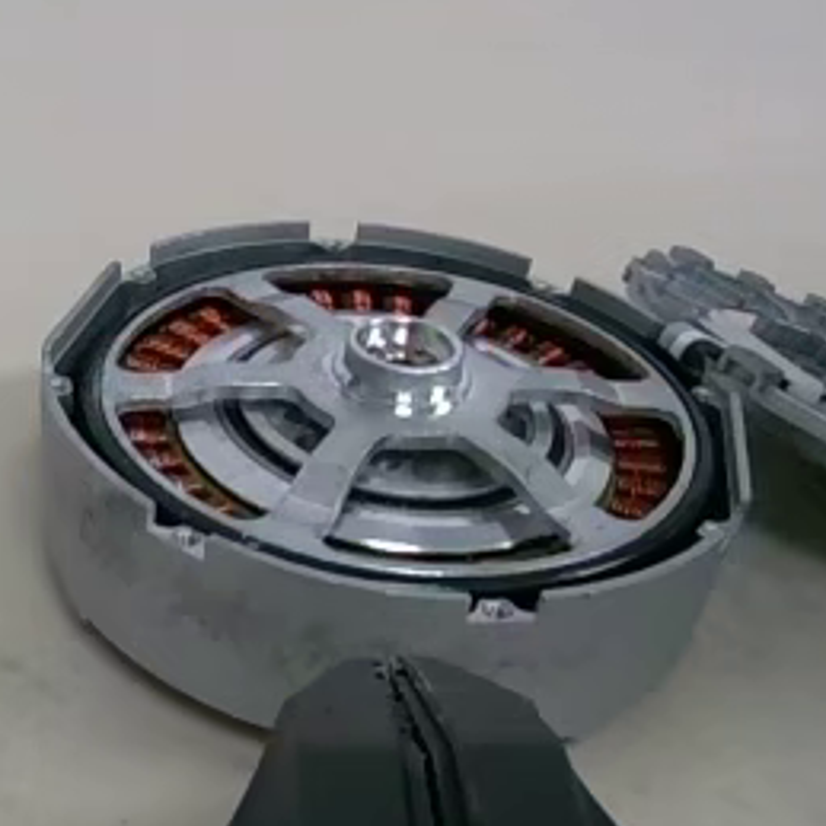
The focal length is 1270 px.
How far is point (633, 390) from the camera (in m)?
0.179
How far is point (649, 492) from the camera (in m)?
0.164
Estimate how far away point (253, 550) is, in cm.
13.8
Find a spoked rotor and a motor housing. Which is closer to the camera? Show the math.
Spoked rotor: pixel (393, 400), depth ≈ 16.1 cm
Motor housing: pixel (218, 610), depth ≈ 14.0 cm
Comparison: 14.0 < 16.1
Closer to the camera: motor housing
